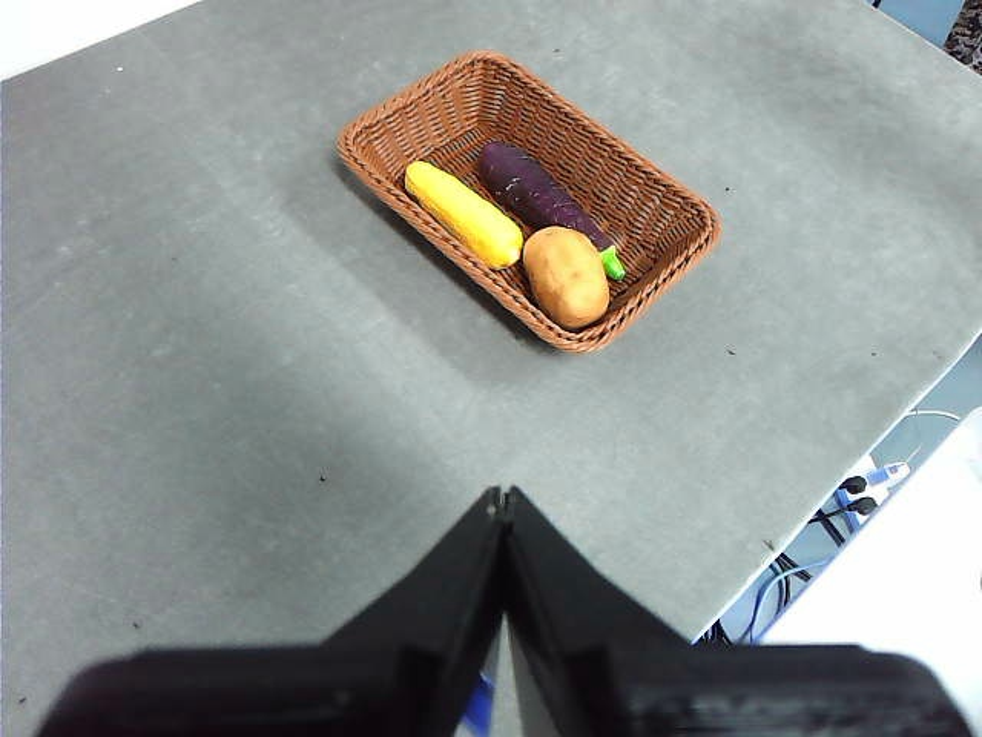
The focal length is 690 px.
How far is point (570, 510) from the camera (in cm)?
51.1
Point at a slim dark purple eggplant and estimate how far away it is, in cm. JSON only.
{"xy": [516, 180], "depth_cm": 62.8}
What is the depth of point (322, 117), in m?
0.69
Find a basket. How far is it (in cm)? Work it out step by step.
Pixel: (482, 99)
Endpoints: (408, 86), (655, 297)
Apparent size = √((655 - 408)² + (297 - 86)²) = 325 px
Physical size ≈ 28.8 cm
Depth = focal length · physical size / apparent size = 690 · 28.8 / 325 = 61.1 cm
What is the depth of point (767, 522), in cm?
52.0
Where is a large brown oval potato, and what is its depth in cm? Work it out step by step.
Pixel: (560, 260)
Endpoints: (533, 288), (601, 264)
Apparent size = √((601 - 533)² + (288 - 264)²) = 72 px
Physical size ≈ 5.8 cm
Depth = focal length · physical size / apparent size = 690 · 5.8 / 72 = 55.6 cm
